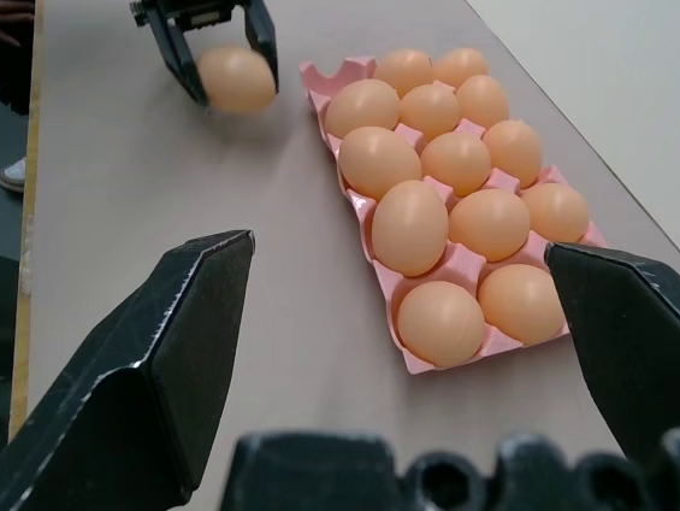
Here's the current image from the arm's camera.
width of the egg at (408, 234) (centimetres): 3.7
